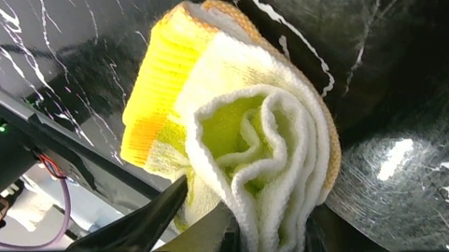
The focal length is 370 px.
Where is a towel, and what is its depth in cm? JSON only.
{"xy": [222, 113], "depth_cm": 10.9}
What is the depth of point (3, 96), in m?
0.357
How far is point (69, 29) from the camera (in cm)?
18.2
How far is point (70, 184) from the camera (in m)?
0.508
